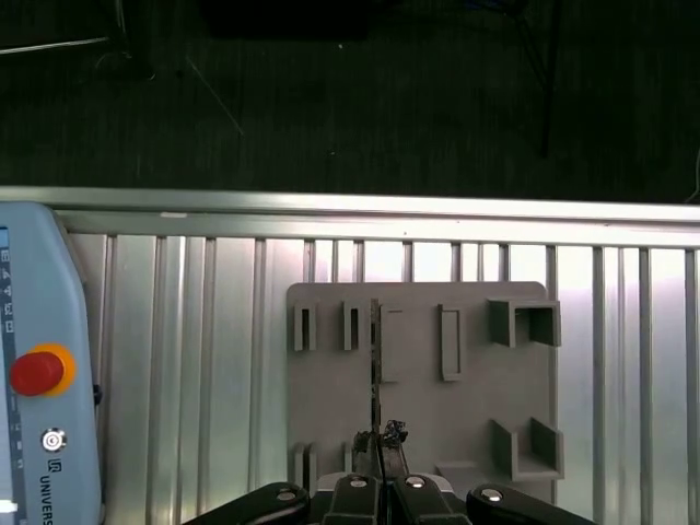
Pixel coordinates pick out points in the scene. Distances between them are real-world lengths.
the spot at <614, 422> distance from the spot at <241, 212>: 14 inches.
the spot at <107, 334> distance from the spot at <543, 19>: 50 inches.
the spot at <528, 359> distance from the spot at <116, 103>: 48 inches.
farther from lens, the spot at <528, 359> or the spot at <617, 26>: The spot at <617, 26>.
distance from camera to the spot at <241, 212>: 14 inches.
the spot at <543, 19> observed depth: 45 inches.
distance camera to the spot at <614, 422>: 14 inches.
